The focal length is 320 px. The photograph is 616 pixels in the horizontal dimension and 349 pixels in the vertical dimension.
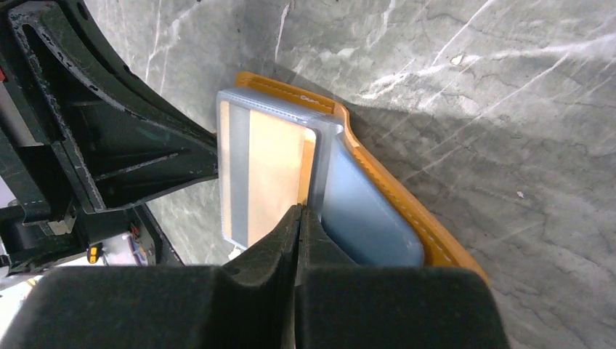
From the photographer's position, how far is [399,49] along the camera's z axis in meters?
0.113

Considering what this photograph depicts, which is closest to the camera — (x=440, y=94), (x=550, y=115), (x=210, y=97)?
(x=550, y=115)

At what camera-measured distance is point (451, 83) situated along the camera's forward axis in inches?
4.06

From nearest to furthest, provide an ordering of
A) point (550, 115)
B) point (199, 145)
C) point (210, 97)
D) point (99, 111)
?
point (550, 115) < point (99, 111) < point (199, 145) < point (210, 97)

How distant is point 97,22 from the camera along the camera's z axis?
0.361 metres

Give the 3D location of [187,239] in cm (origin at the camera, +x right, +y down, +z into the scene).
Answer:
(-13.7, 7.2, 34.1)

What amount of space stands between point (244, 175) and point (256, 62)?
0.063m

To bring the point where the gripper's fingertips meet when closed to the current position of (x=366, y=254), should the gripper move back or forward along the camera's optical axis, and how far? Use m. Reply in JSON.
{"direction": "back", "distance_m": 0.024}

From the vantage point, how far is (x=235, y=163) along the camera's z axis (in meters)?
0.165

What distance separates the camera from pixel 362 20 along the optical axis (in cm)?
12.0

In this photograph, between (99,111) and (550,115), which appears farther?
(99,111)

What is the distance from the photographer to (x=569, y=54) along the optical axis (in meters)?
0.081

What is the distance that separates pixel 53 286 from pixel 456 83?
0.358 feet

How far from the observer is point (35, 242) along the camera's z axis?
36.3cm

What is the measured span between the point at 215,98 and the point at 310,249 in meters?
0.160

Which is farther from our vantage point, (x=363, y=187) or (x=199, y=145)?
(x=199, y=145)

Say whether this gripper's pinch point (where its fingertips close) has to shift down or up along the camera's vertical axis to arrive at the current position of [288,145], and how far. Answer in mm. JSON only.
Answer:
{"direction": "up", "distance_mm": 31}

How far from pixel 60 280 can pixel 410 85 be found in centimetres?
11.0

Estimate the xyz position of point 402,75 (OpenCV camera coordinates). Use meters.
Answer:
(0.032, -0.035, 0.115)

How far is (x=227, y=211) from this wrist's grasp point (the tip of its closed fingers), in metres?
0.057

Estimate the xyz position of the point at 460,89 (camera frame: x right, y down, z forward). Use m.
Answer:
(0.048, -0.027, 0.102)

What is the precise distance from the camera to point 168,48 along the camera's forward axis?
0.809 feet

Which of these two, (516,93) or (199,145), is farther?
(199,145)

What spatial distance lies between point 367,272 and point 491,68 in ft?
0.289

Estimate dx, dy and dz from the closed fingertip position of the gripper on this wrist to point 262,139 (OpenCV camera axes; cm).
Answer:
(-1.8, -3.5, 0.0)

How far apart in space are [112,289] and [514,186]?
10.7cm

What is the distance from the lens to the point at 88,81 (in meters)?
0.132
